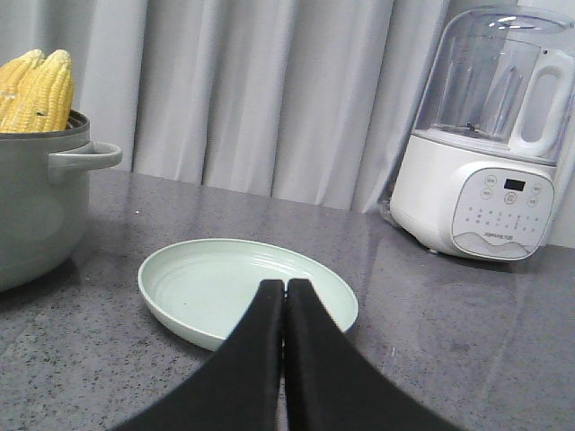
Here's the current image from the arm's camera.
Measured from the gripper's fingertips, the farther of the pot at [45, 166] and the corn cob at [40, 105] is the corn cob.
If the robot picked up the pot at [45, 166], it would carry it to the white plate at [199, 283] by moving it to the right in the frame.
Toward the pot at [45, 166], the white plate at [199, 283] must move in the image in this vertical direction: up.
